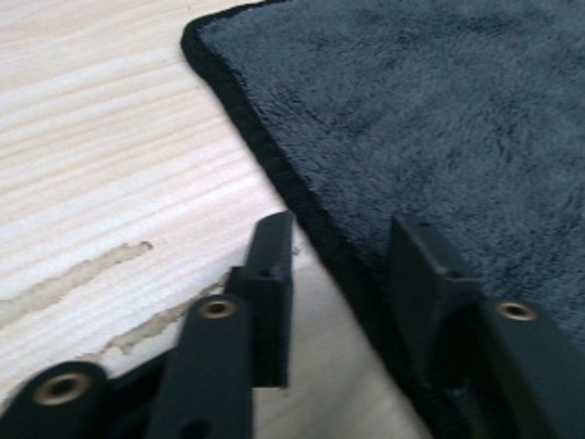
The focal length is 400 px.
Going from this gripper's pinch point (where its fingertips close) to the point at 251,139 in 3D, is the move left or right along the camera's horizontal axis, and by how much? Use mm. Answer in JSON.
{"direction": "left", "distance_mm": 28}

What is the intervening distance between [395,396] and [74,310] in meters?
0.09

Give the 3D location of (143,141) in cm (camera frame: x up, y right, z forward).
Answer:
(2.8, -5.3, 14.3)

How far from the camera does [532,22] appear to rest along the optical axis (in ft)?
0.60

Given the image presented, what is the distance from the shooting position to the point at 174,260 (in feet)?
0.39

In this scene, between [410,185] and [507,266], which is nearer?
[507,266]

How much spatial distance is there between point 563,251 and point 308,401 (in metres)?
0.08

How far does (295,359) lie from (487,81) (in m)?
0.14

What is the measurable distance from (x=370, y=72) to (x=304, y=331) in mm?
111

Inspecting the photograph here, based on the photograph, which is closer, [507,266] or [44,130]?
[507,266]

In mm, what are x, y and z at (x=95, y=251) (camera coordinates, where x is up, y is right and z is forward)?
(-10, -58, 120)

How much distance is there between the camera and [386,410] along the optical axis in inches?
3.79

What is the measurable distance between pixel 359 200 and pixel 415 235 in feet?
0.13

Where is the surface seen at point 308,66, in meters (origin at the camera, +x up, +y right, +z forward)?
(0.064, 0.007, 0.165)

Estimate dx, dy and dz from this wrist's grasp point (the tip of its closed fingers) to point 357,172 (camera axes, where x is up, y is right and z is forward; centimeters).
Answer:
(2.3, 0.8, 2.2)

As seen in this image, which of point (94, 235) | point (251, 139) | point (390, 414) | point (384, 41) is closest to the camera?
point (390, 414)

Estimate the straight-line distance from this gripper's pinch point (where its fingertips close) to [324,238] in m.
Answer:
0.005

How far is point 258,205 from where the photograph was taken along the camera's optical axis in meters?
0.13

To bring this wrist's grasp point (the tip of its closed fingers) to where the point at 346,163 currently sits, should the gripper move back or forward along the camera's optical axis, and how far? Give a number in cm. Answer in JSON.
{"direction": "forward", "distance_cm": 2.4}

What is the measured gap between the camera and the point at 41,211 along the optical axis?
0.13 metres

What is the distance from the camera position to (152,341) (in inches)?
4.15

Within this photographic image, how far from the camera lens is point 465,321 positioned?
0.07 m

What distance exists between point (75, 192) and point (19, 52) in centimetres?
8.6

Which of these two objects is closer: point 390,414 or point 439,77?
point 390,414

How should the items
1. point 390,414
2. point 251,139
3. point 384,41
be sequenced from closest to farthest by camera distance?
point 390,414 < point 251,139 < point 384,41

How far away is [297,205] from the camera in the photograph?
12.8 centimetres

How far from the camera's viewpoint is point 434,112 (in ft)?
0.49
